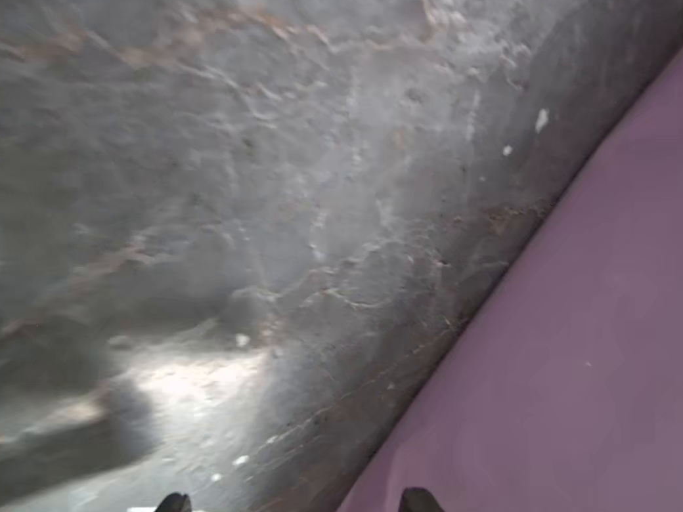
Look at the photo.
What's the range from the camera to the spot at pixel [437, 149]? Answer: Depth: 0.124 meters.
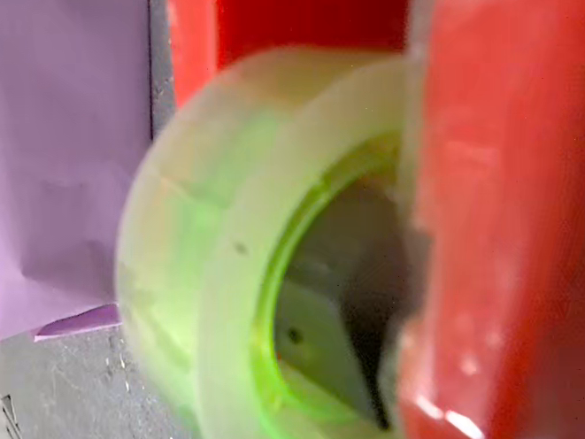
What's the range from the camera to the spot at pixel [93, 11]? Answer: Depth: 0.209 meters.
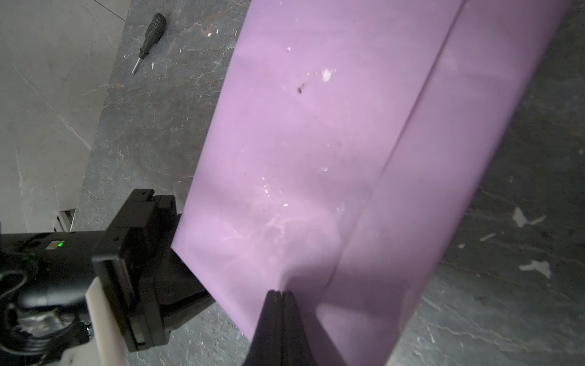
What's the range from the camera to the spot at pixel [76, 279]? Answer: Depth: 0.128 meters.
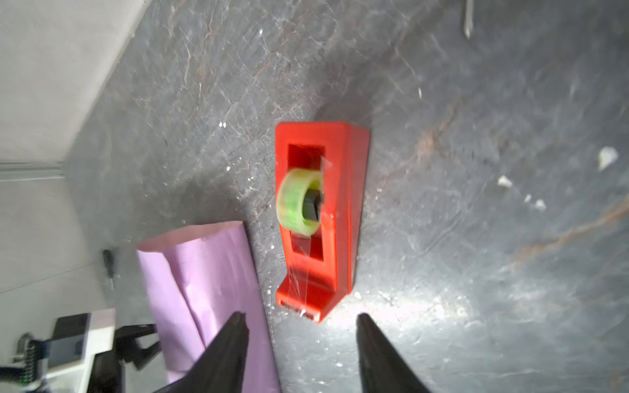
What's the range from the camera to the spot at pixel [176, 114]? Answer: Depth: 0.331 meters.
